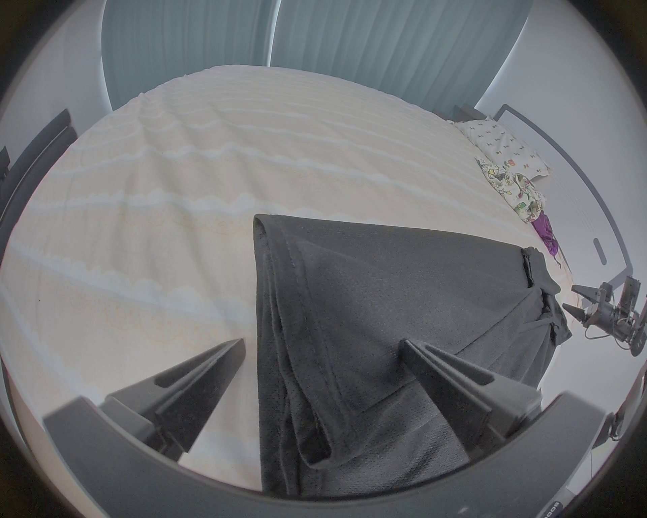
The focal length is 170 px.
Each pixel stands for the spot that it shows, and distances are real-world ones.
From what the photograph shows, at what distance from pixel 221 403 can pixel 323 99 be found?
538 mm

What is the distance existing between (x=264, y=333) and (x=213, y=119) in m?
0.294

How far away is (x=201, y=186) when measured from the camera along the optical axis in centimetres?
12.6

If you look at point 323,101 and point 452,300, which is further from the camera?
point 323,101

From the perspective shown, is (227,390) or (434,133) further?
(434,133)

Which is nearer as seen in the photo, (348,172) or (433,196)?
(348,172)

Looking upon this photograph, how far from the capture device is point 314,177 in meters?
0.163

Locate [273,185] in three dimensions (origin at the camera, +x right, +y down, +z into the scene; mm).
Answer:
(-44, -65, 144)

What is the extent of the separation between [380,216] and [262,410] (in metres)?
0.170

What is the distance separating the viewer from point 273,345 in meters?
0.084

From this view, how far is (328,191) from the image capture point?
0.516ft

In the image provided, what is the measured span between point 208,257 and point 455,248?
0.728 feet

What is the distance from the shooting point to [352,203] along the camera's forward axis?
0.515 ft

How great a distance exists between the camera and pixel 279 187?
0.144 meters

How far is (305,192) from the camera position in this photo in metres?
0.149

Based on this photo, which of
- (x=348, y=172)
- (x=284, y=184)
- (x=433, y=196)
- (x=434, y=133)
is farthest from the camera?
(x=434, y=133)

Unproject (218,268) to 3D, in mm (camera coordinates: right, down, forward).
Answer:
(-66, 6, 100)

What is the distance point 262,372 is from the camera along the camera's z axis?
7.8 centimetres

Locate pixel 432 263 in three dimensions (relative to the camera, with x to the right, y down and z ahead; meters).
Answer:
(0.092, 0.004, 0.134)

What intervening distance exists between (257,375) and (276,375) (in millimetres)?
10

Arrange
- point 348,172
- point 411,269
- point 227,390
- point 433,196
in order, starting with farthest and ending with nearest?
1. point 433,196
2. point 348,172
3. point 411,269
4. point 227,390

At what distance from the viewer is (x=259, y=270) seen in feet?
0.335

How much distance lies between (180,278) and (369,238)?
131 millimetres
